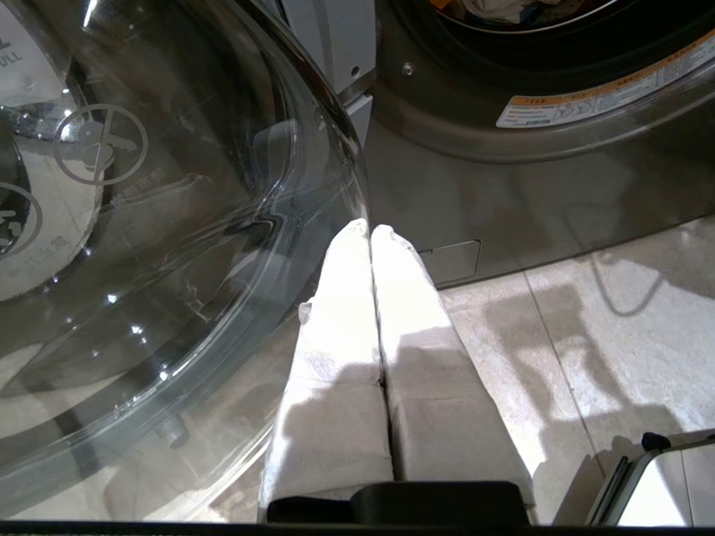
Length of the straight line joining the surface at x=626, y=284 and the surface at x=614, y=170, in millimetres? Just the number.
223
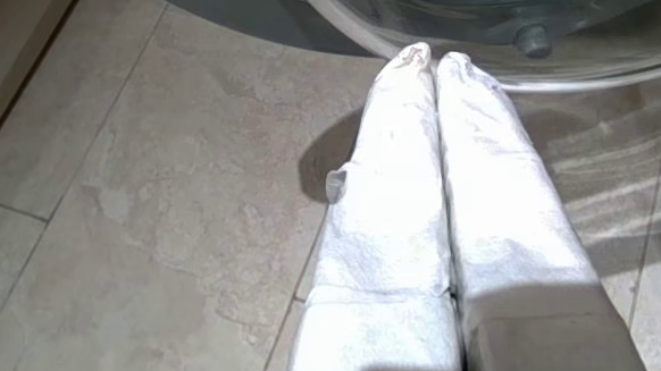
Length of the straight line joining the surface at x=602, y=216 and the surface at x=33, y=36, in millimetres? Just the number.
742
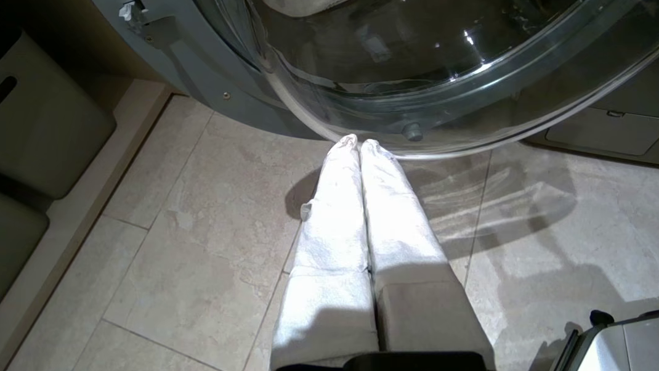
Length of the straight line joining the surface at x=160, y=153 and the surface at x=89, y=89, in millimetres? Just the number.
284
